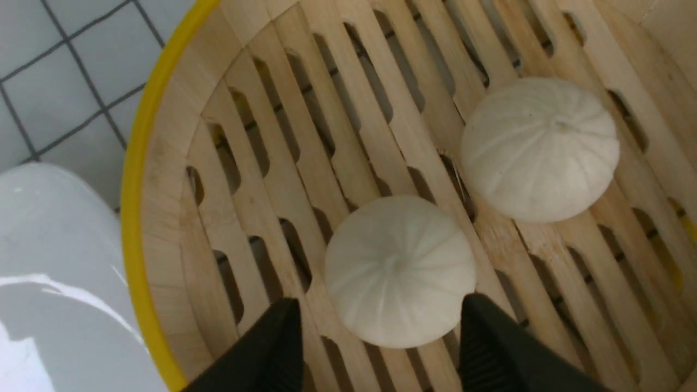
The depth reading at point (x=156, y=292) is 165 mm.
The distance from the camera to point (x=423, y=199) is 186 mm.
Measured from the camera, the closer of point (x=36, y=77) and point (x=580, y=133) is point (x=580, y=133).
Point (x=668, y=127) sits 195 mm from the camera.
